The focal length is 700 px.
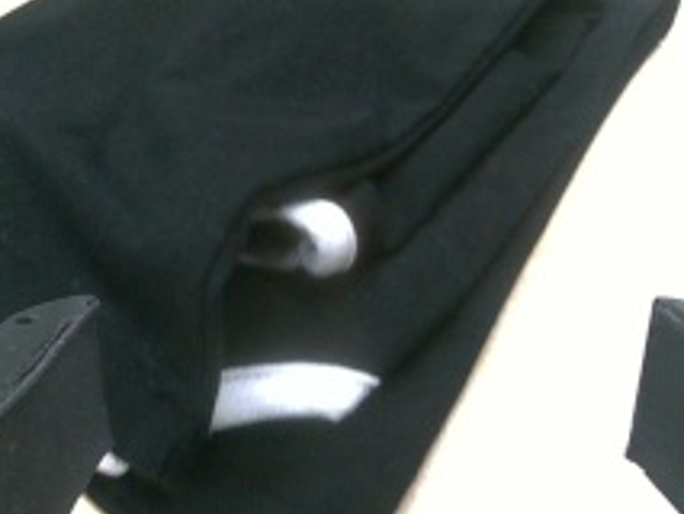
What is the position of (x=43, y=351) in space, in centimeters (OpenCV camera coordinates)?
(-3.3, 1.1, 7.6)

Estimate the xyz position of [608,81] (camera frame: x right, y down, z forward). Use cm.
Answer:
(7.0, -4.6, 19.0)

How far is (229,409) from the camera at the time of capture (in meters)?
0.133

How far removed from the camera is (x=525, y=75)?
0.190 meters

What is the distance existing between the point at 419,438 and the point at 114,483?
6.1 cm

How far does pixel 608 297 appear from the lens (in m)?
0.159

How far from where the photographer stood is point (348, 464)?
0.433 ft

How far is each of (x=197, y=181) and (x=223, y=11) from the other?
72 mm

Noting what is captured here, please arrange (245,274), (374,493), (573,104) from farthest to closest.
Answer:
(573,104)
(245,274)
(374,493)

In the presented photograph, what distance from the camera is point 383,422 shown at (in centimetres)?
13.7

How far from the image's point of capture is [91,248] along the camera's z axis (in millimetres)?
142

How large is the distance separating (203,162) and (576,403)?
0.091m

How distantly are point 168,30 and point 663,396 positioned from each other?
15.5 cm

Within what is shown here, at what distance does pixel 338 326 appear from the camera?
145 millimetres

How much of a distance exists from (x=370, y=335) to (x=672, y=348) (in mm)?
67

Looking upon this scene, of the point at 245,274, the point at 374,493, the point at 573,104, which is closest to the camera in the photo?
the point at 374,493

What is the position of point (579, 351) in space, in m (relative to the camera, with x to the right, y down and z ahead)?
(0.050, 0.020, 0.151)

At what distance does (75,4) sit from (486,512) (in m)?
0.176

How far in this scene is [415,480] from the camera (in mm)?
134

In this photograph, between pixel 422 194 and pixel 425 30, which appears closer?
pixel 422 194

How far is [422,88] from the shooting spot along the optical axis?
0.600 feet

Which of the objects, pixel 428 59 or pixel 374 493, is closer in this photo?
pixel 374 493
